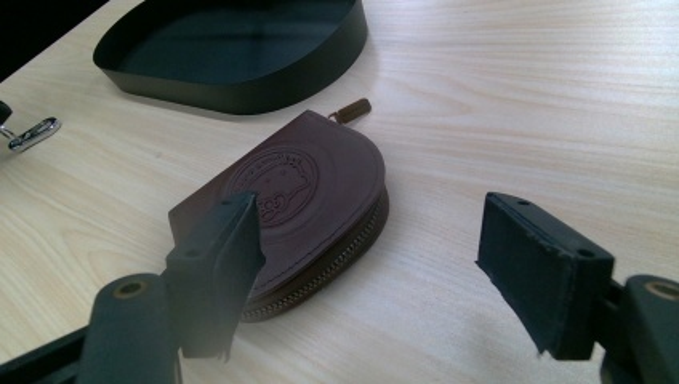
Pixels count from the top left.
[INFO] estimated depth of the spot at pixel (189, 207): 182 mm.
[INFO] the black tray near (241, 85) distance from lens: 235 mm.
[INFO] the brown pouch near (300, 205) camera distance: 161 mm.
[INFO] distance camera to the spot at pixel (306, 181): 168 mm.
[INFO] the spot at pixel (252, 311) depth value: 147 mm.
